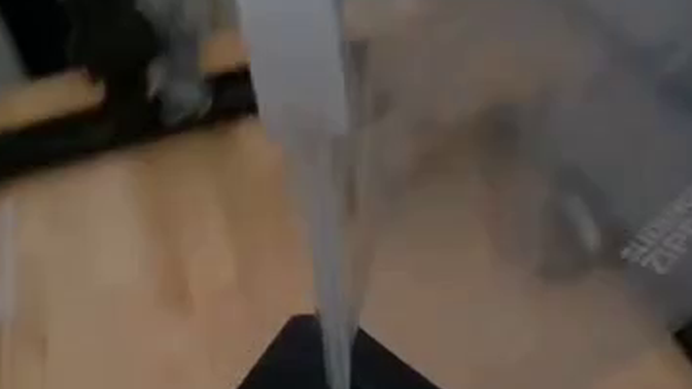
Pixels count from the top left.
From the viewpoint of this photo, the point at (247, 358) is 49.3 centimetres away.
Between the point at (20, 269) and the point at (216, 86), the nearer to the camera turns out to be the point at (20, 269).
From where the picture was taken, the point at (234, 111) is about 70.7 centimetres away.
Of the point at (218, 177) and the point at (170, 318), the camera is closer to the point at (170, 318).
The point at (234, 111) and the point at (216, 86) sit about 4.4 centimetres from each other.
